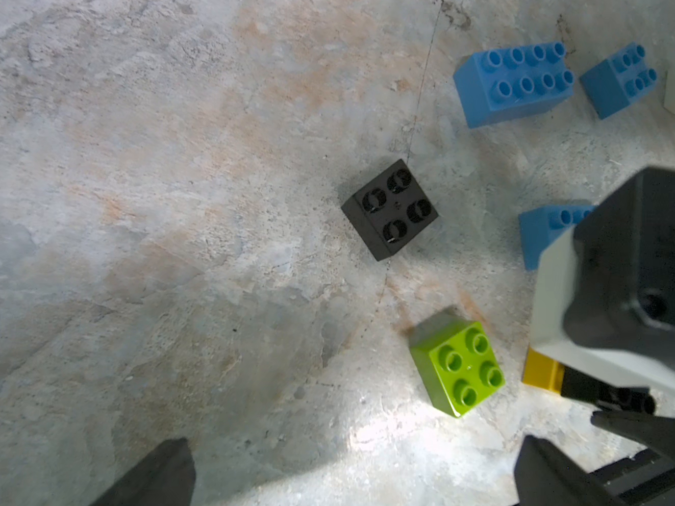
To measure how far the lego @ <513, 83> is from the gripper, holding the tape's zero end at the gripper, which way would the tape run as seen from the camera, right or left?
right

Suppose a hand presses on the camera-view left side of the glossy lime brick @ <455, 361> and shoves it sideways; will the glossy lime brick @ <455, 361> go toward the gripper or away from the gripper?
away from the gripper

